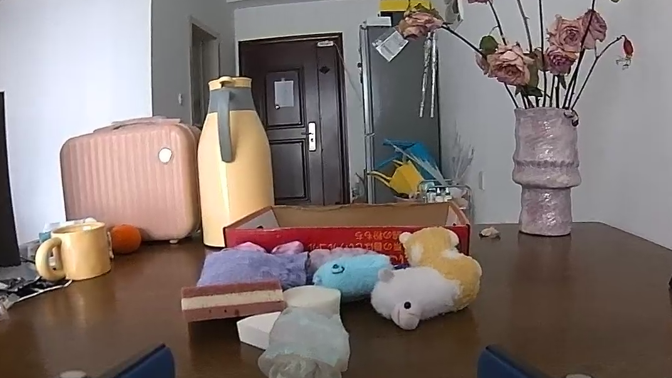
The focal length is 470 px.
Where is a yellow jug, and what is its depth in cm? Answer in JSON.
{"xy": [233, 162], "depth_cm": 79.8}
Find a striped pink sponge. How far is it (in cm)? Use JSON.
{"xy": [233, 300], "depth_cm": 43.5}
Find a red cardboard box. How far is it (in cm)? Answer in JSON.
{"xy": [352, 234], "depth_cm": 59.2}
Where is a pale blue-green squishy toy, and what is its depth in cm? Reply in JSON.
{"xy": [308, 350], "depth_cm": 30.8}
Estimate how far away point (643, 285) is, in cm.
49.5
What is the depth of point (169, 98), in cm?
319.7
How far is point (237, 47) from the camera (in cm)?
485.9
